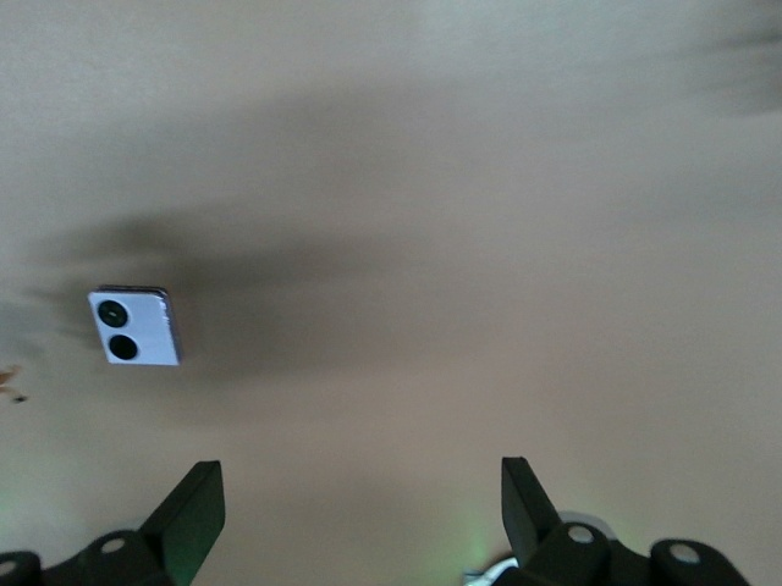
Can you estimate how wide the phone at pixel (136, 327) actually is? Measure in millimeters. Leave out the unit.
80

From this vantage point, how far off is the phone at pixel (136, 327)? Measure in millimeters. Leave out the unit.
475

